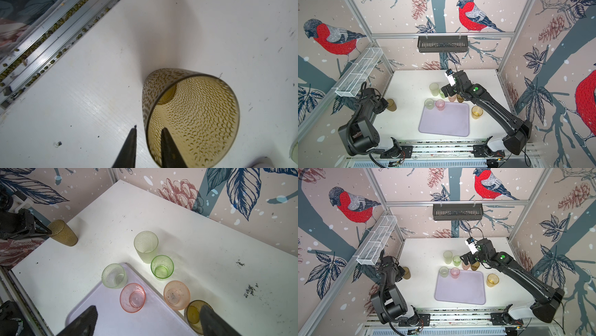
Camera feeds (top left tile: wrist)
<question>Straight-line distance, gripper fingertips to the aluminium rail seen at 37,38, in cm? No need to be exact. Digits only.</question>
<answer>22</answer>
